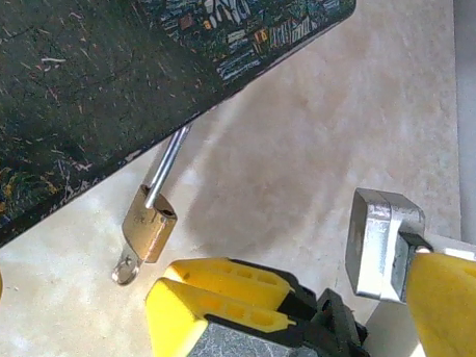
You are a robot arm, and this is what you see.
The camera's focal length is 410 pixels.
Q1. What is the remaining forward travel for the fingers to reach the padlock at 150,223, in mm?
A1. around 85 millimetres

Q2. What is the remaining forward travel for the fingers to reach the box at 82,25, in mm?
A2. around 51 millimetres

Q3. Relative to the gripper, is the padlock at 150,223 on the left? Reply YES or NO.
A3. YES

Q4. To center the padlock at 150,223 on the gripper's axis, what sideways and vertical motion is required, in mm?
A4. left 25 millimetres; down 57 millimetres

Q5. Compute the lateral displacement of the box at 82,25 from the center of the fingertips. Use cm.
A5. left 3.6 centimetres

